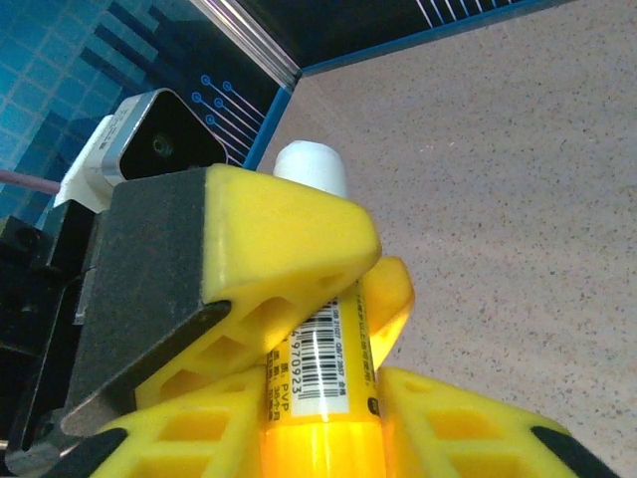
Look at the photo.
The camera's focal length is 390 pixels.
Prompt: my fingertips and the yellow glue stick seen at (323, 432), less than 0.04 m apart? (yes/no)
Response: yes

